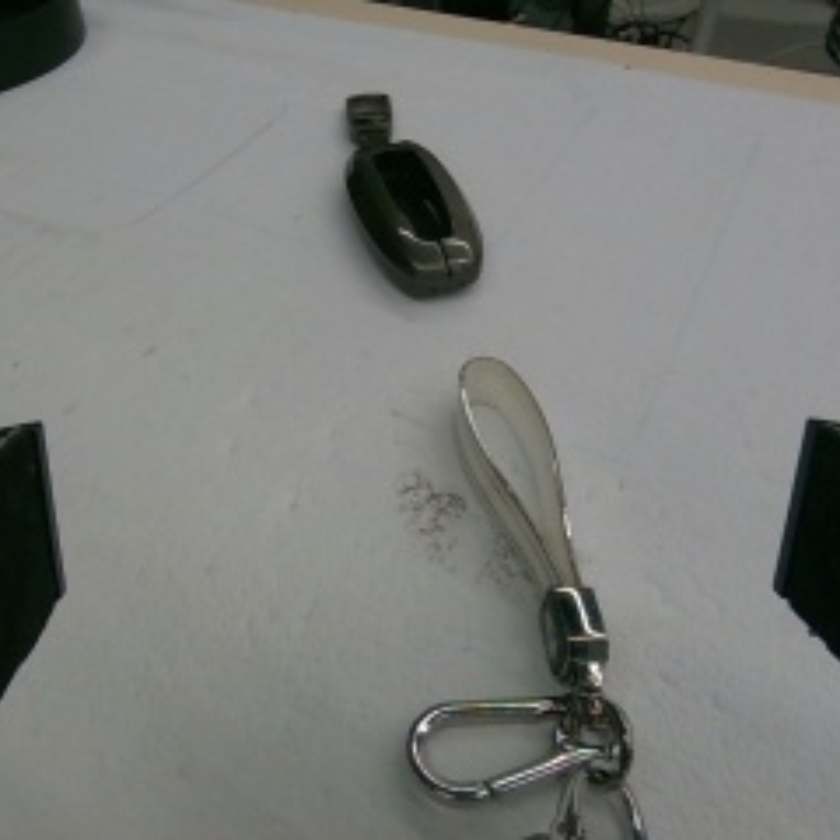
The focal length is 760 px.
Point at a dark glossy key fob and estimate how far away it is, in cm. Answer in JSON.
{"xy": [411, 211], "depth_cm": 26.9}
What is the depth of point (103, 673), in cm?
16.9
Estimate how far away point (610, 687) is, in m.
0.16
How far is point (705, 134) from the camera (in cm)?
32.3
